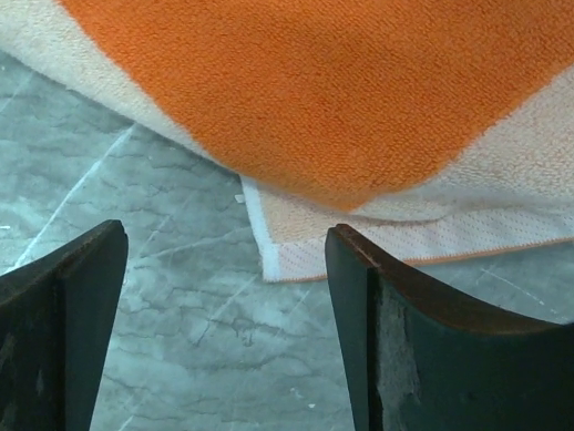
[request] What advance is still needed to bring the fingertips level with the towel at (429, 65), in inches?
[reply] 1.7 in
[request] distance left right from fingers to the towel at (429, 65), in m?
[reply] Right 0.064 m
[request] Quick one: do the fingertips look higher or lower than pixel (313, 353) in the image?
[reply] Higher
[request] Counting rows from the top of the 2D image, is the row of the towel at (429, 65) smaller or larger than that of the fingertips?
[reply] Smaller
